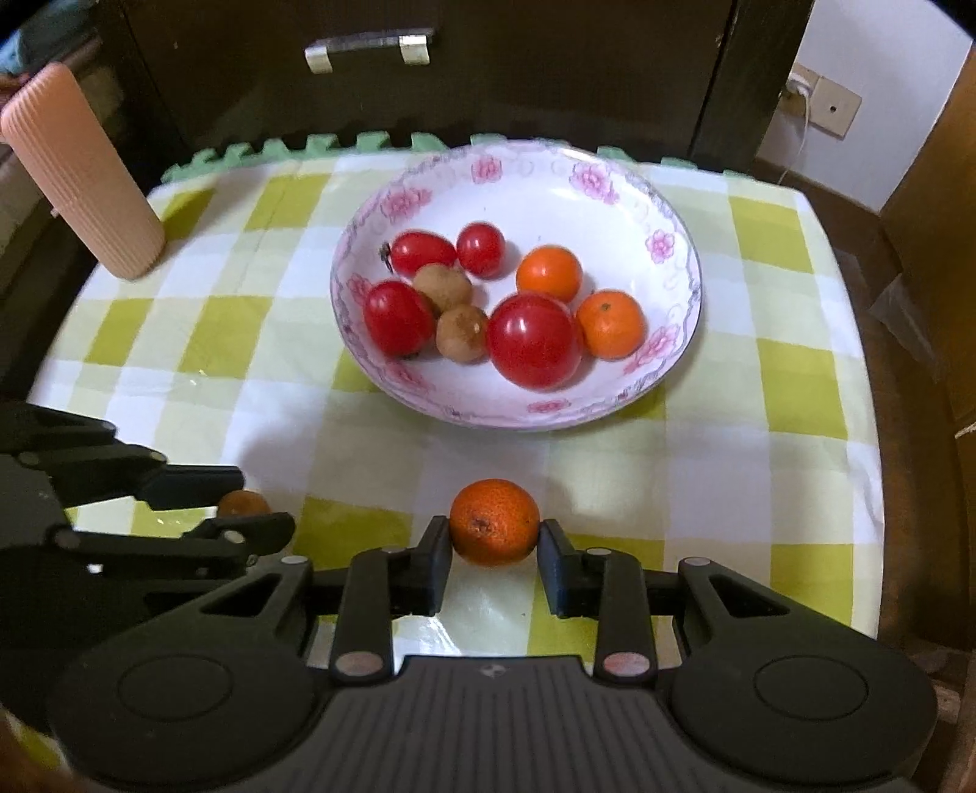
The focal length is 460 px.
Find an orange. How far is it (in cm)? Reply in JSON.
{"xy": [493, 516], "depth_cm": 13.8}
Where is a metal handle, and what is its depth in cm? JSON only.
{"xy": [415, 39], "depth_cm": 20.9}
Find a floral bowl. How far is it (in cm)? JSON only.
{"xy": [547, 194], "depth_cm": 24.9}
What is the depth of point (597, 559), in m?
0.103
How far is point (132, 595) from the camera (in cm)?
7.8
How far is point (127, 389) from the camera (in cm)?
23.0
